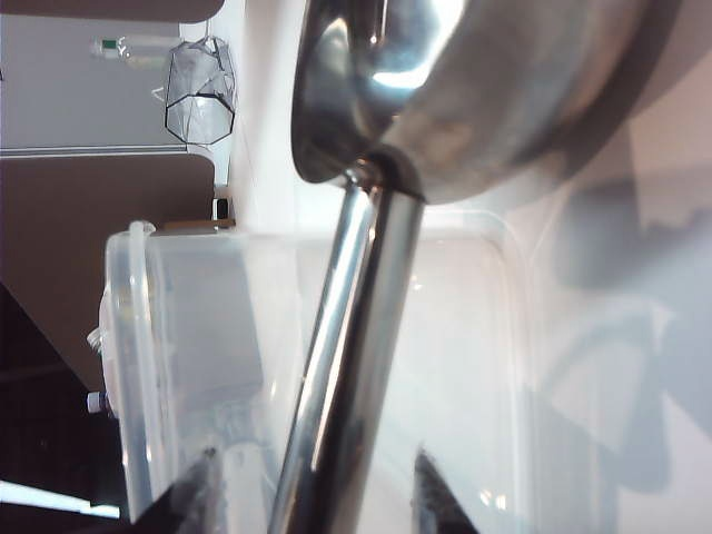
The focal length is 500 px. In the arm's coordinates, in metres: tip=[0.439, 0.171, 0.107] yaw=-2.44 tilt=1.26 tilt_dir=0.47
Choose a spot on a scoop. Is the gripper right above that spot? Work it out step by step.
Scoop: pixel (465, 97)
Going straight down, the gripper lands at: (628, 399)
Offset right in the image ≈ -0.006 m
Offset up in the image ≈ 0.065 m
Image right, in the arm's axes = (cos(yaw), sin(yaw)) = (cos(-2.44), sin(-2.44)) = (-0.764, -0.645)
Image up, in the arm's axes = (-sin(yaw), cos(yaw)) = (0.645, -0.764)
Move = offset right * image right + offset up * image up = -0.006 * (-0.764, -0.645) + 0.065 * (0.645, -0.764) = (0.047, -0.046) m
Goal = tip + move = (0.439, 0.171) + (0.047, -0.046) = (0.486, 0.125) m
Distance to move = sqrt(0.047^2 + (-0.046)^2) = 0.066 m
Lined up (within 0.02 m)? 0.066 >= 0.02, so no
